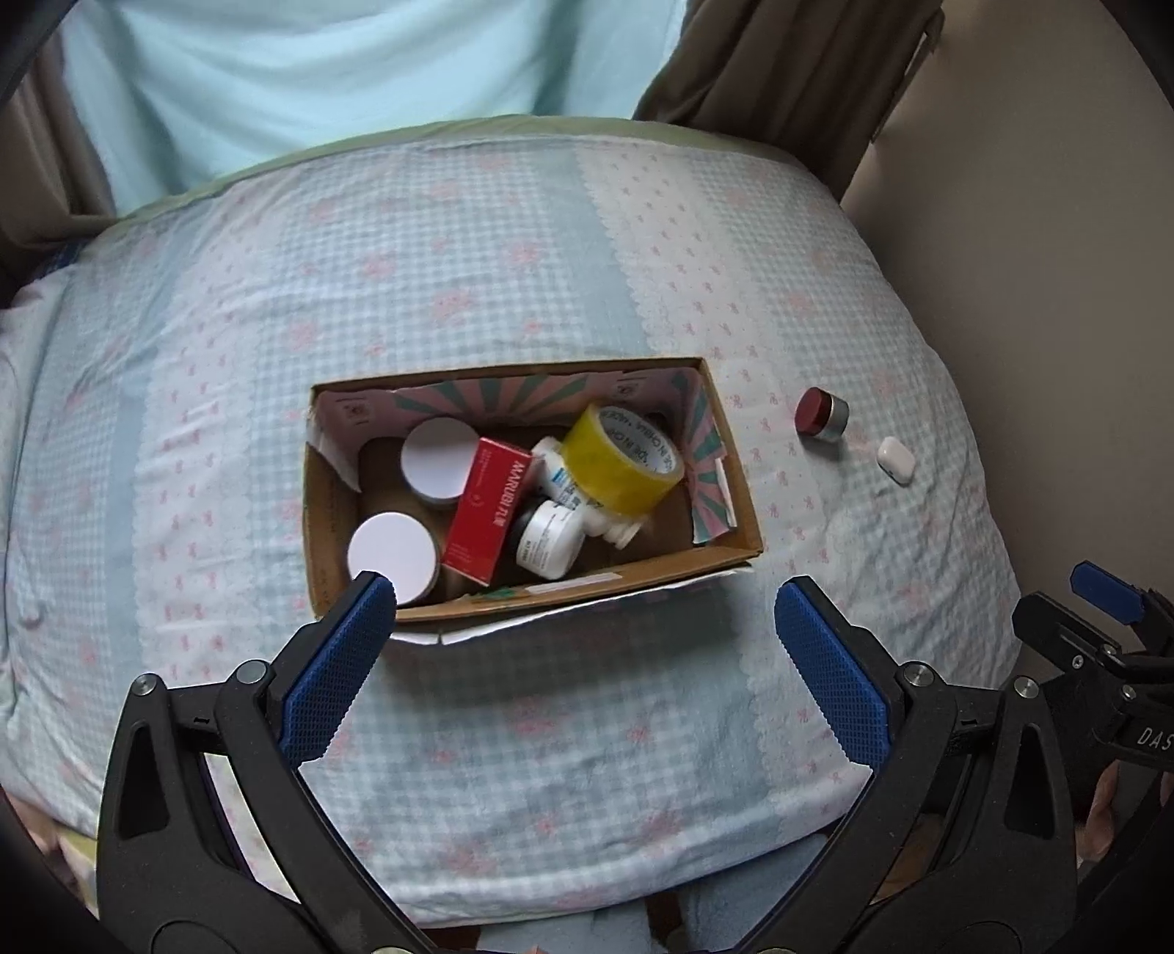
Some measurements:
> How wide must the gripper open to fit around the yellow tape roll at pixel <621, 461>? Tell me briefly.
Maybe 8.7 centimeters.
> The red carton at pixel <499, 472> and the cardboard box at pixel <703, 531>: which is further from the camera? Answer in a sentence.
The cardboard box is the farther one.
